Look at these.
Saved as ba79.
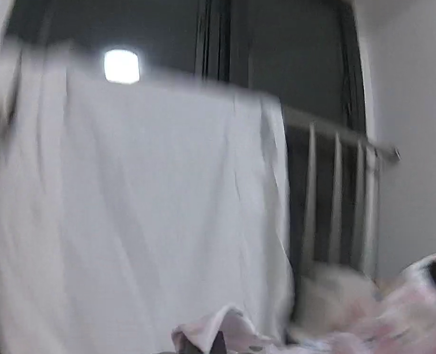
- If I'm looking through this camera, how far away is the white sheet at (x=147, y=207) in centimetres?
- Roughly 83.6 centimetres.
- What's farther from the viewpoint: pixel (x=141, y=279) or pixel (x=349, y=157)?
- Pixel (x=349, y=157).
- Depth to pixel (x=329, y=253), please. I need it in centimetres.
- Roughly 117.3 centimetres.
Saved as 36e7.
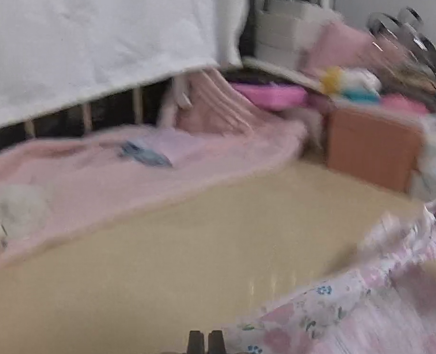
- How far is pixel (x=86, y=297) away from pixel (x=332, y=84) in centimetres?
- Roughly 59.0 centimetres.
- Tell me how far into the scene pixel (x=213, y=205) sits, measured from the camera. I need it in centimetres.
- Roughly 51.9 centimetres.
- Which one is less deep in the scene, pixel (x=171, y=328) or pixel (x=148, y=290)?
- Pixel (x=171, y=328).
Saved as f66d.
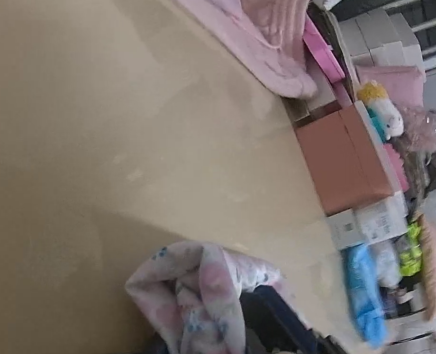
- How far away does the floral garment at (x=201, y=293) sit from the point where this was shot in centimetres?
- Roughly 13.1 centimetres.
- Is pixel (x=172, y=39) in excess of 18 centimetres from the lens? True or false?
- True.
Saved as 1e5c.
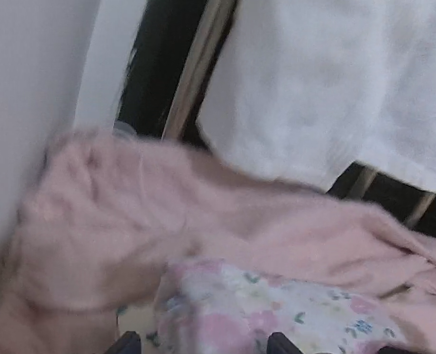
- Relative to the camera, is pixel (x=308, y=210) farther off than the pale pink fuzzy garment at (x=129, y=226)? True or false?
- True.
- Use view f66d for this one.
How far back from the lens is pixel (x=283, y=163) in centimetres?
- Roughly 49.9 centimetres.
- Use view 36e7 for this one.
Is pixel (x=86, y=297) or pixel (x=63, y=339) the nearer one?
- Pixel (x=63, y=339).
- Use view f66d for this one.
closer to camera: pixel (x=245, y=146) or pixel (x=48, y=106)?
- Pixel (x=48, y=106).
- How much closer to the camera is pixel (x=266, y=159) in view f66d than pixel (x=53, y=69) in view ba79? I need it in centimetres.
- 33.2 centimetres.
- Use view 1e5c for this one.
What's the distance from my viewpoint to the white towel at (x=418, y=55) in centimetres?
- Roughly 30.6 centimetres.
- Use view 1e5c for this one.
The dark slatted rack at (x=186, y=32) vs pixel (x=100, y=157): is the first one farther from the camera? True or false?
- True.
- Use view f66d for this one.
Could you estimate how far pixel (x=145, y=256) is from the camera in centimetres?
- Roughly 17.4 centimetres.
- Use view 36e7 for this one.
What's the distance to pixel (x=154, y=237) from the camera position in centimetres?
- Roughly 43.0 centimetres.
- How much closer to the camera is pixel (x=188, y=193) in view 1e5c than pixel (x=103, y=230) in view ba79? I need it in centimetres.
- 44.9 centimetres.
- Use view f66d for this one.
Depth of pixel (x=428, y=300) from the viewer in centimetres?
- Roughly 75.8 centimetres.
